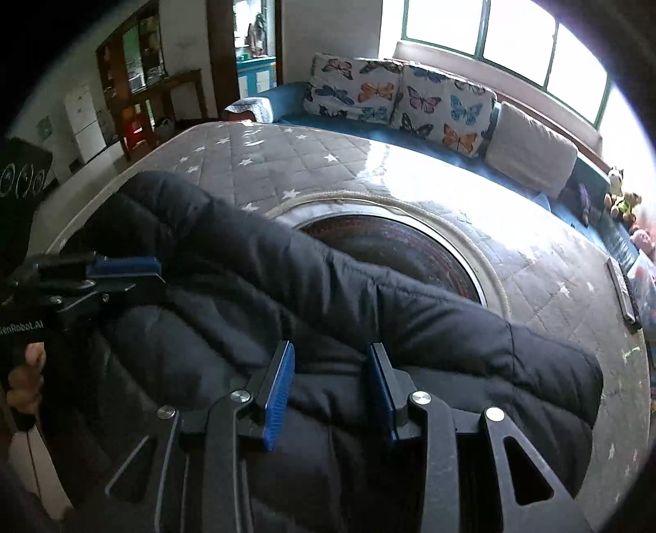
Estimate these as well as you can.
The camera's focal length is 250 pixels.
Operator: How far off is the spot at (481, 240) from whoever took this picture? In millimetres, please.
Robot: 235mm
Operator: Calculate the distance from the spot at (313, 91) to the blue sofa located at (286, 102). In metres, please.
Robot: 0.187m
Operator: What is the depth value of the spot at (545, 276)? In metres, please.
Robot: 0.210m
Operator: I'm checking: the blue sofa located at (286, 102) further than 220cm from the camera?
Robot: no
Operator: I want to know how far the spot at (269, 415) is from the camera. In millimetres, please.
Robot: 69mm
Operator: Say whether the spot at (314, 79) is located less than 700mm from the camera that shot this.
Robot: no
